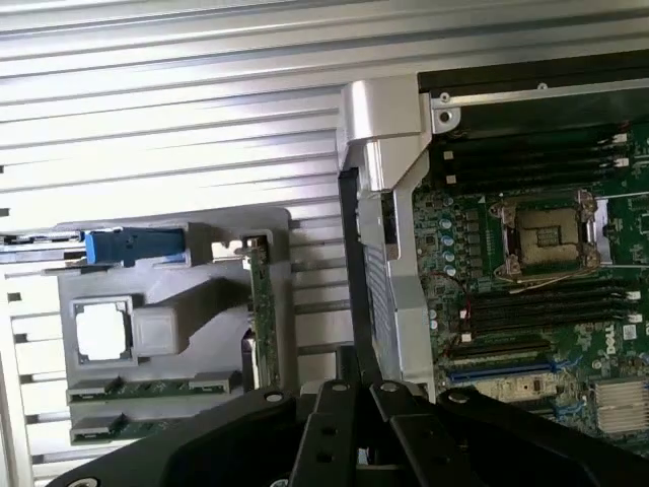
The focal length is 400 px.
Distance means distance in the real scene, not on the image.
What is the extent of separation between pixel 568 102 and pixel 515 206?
132 millimetres

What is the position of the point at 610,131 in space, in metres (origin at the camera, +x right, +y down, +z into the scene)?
(0.247, -0.100, 0.340)

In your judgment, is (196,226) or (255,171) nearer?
(196,226)

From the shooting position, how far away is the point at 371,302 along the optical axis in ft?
1.085

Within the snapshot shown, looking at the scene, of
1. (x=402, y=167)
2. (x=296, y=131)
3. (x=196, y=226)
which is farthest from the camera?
(x=296, y=131)

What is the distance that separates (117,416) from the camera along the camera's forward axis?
36.3cm

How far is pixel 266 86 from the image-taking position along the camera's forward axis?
14.37 inches

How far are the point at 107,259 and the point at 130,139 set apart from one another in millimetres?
195

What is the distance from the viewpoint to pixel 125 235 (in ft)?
0.778

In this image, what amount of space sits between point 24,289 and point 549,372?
492 millimetres

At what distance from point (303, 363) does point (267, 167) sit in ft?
0.612

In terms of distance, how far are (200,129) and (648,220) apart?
16.37 inches

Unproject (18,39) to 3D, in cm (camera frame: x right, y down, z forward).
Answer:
(-28.2, -19.3, 36.5)

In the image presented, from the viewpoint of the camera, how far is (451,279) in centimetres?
35.5

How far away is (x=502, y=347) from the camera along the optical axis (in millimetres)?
356

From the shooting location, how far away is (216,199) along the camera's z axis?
14.54 inches

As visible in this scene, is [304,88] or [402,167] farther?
[304,88]

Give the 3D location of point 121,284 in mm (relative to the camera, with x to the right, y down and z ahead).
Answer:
(-186, 34, 363)

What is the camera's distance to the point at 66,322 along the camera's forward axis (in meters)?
0.365

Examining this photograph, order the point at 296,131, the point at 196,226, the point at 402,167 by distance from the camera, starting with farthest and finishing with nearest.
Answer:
the point at 296,131 → the point at 196,226 → the point at 402,167

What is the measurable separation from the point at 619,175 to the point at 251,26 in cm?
35.8

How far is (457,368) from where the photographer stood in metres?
0.359
